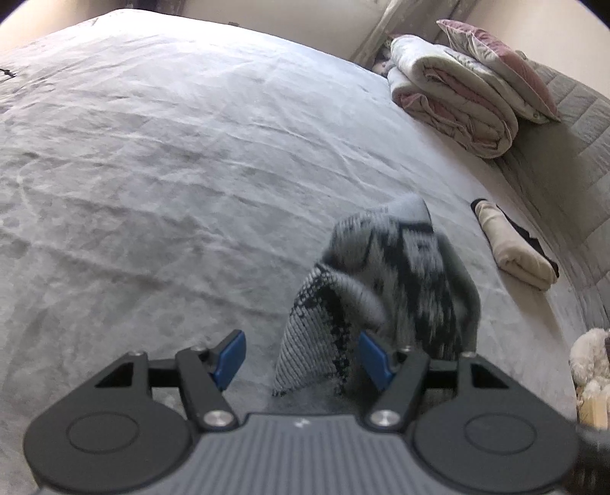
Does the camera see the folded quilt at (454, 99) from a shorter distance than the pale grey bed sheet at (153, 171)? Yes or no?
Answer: No
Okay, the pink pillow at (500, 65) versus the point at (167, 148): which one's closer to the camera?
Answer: point at (167, 148)
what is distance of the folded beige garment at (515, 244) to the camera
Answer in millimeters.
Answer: 389
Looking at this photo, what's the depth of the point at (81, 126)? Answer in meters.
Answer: 0.249
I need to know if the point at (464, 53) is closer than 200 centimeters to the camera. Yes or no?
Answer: Yes
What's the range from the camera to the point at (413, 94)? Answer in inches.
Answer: 30.6
